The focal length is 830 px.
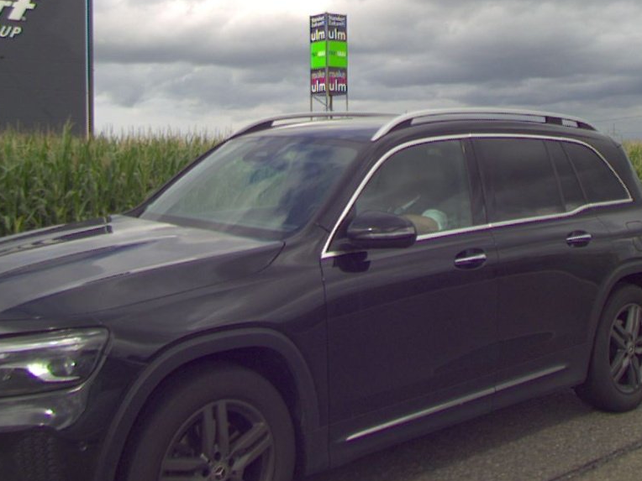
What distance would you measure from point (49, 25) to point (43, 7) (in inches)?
48.3

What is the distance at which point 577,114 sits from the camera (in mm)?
5006

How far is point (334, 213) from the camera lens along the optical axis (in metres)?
5.45

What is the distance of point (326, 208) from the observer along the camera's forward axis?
5.34 meters

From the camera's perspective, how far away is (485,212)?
12.6 ft

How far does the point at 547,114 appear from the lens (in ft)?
16.6

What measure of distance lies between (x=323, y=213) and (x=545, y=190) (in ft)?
5.01

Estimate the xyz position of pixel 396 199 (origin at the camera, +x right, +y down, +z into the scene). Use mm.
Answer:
(487, -264, 5432)

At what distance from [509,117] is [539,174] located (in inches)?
13.3

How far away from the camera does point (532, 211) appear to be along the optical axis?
4420 millimetres

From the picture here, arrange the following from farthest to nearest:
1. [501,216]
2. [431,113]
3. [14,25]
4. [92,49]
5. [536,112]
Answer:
1. [92,49]
2. [14,25]
3. [431,113]
4. [536,112]
5. [501,216]

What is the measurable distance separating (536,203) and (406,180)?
1.22 m

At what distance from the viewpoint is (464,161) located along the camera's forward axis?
4632 mm

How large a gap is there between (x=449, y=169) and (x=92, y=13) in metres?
61.1

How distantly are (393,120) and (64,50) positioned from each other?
58.4m

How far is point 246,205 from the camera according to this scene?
4.90m

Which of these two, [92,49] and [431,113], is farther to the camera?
[92,49]

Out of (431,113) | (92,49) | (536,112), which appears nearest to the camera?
(536,112)

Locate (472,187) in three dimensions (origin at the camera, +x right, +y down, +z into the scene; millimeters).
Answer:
(840, -290, 4632)

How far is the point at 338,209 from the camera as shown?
544 cm

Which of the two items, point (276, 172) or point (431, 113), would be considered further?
point (431, 113)

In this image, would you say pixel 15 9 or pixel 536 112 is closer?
pixel 536 112

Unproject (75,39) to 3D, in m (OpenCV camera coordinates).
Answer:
(-17.95, -14.12, 59.65)
